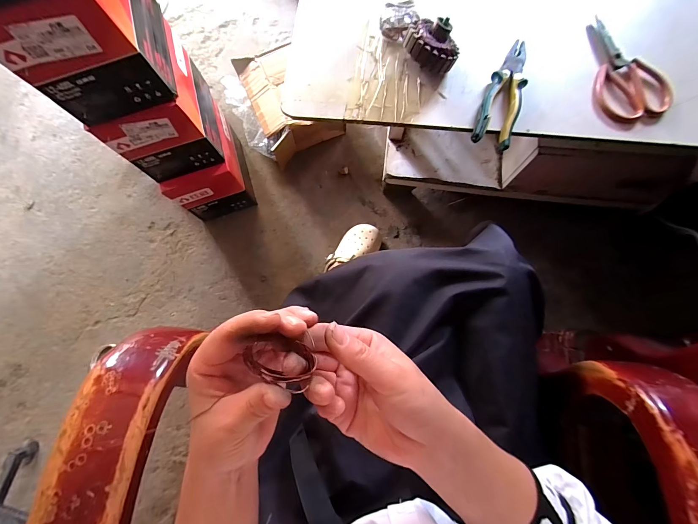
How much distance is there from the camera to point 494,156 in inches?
33.58

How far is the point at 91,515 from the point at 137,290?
2.534 feet

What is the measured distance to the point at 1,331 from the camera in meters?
0.918

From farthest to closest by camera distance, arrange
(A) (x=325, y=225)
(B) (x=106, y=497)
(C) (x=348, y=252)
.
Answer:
1. (A) (x=325, y=225)
2. (C) (x=348, y=252)
3. (B) (x=106, y=497)

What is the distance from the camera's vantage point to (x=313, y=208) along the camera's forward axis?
945 mm

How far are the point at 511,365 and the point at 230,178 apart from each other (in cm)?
75.5

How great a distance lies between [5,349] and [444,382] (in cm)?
125.1

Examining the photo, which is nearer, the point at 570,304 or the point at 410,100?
the point at 410,100

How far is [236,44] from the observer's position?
3.555ft

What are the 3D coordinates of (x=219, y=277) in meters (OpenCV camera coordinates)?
(-0.390, 0.046, 0.915)

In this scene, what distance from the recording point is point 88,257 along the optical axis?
37.62 inches

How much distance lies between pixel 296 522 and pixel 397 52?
2.365ft

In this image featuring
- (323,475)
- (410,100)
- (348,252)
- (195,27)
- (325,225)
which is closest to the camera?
(323,475)

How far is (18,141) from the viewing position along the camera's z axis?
104.5cm

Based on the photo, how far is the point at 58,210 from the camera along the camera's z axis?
988 millimetres

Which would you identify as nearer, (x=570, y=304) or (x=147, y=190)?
(x=570, y=304)

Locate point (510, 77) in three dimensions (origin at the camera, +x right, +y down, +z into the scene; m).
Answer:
(0.259, -0.297, 0.491)

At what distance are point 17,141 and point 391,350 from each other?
4.921ft

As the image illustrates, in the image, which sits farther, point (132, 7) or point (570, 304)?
point (570, 304)

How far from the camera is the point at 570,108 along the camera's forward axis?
499 mm

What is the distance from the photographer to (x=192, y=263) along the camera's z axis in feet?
3.067

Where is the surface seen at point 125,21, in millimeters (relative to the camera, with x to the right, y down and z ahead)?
(-345, -371, 472)

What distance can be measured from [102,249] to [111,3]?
748mm
